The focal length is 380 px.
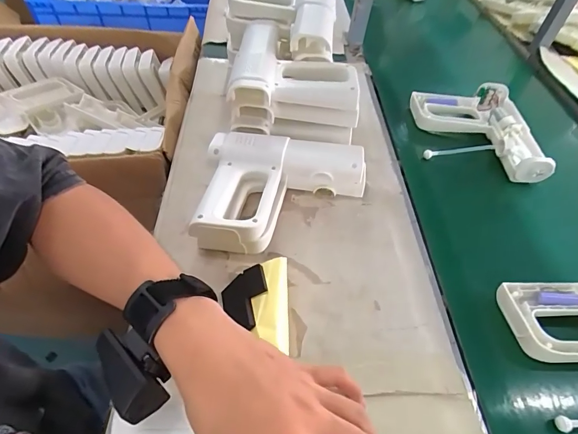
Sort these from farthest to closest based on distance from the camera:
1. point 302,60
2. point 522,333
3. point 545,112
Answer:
point 545,112, point 302,60, point 522,333

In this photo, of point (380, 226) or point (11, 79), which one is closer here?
point (380, 226)

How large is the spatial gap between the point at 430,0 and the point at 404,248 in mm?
1042

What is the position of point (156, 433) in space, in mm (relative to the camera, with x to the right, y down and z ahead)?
(-96, 158, 275)

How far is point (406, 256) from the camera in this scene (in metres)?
0.461

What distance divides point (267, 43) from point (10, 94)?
1.734ft

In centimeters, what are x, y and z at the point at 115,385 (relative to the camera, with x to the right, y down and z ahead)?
(-11.8, 11.4, 25.7)

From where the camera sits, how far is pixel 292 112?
0.532m

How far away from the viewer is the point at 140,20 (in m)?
1.078

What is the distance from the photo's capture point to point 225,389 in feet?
0.754

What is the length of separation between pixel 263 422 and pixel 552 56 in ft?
3.304

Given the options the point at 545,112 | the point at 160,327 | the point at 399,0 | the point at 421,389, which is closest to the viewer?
the point at 160,327

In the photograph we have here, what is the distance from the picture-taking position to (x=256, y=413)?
0.227 metres

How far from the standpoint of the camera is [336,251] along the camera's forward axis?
0.477 metres

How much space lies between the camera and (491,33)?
3.374 feet

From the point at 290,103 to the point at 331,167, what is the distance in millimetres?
108

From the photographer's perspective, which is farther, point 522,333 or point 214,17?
point 214,17

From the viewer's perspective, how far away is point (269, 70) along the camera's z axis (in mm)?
543

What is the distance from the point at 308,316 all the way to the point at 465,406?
0.565 feet

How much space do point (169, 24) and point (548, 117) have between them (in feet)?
3.557

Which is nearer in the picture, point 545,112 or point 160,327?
point 160,327

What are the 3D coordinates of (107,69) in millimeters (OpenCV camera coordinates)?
(-385, -312, 800)

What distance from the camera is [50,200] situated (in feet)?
1.051
